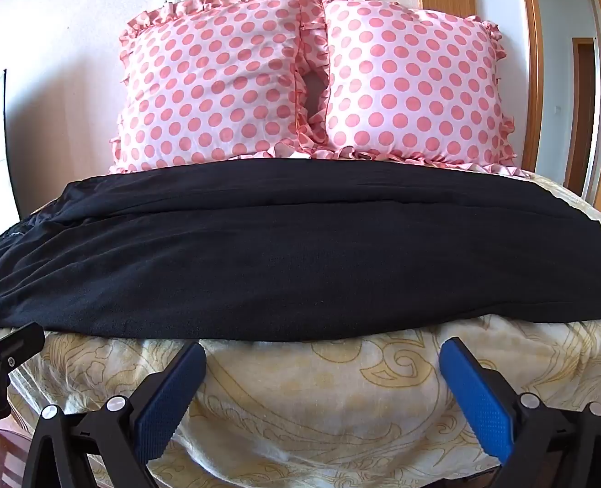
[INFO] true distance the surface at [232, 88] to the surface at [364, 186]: 0.379 m
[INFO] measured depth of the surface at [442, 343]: 0.107 m
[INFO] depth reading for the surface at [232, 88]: 0.481 m
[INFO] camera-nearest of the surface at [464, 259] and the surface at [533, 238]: the surface at [464, 259]
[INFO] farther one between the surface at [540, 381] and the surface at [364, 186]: the surface at [364, 186]
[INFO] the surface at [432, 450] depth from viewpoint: 0.089 m
